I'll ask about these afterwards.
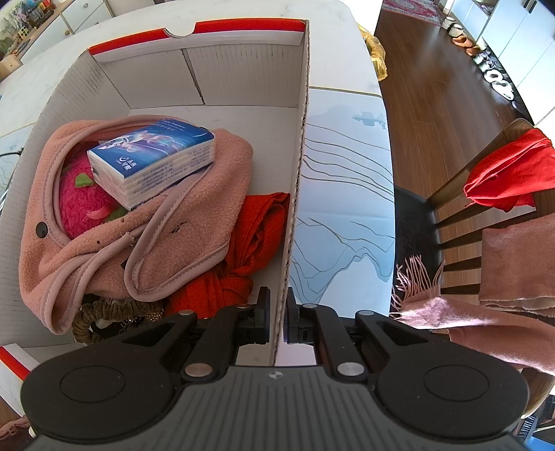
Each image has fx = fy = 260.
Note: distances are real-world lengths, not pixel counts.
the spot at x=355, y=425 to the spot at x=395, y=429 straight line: 1 cm
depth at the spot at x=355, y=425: 4 cm
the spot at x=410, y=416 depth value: 4 cm
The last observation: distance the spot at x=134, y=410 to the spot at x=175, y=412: 1 cm
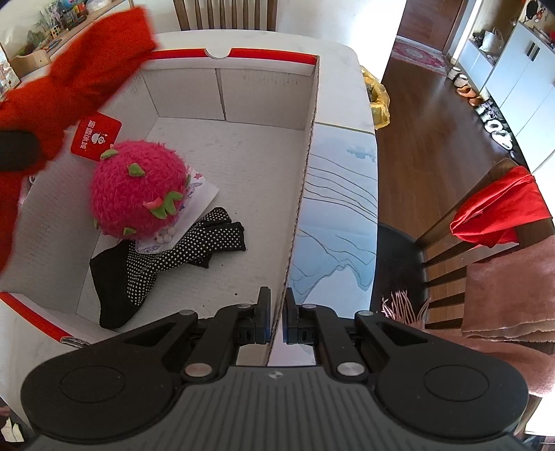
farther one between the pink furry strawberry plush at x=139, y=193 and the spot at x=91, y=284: the spot at x=91, y=284
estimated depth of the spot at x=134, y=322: 20 cm
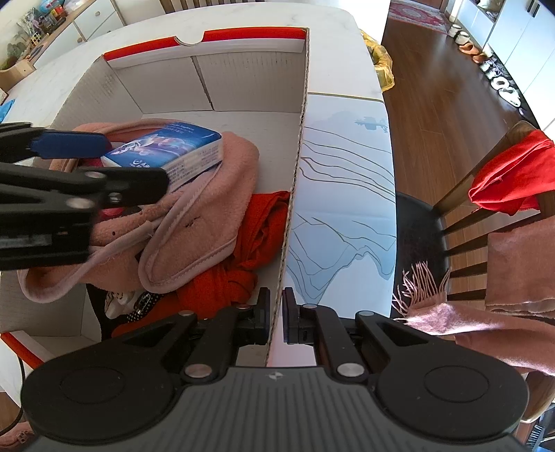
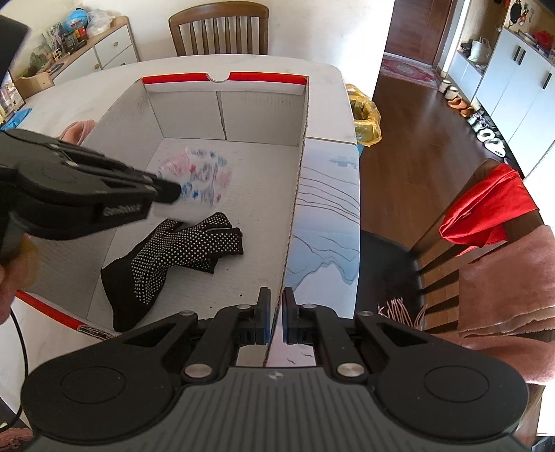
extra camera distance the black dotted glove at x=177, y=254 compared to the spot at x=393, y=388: 19 cm
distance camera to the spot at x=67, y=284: 19 cm
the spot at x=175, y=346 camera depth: 7 cm
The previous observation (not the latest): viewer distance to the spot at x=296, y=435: 4 cm
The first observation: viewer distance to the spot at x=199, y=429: 4 cm
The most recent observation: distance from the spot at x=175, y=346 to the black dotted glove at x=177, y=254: 19 cm
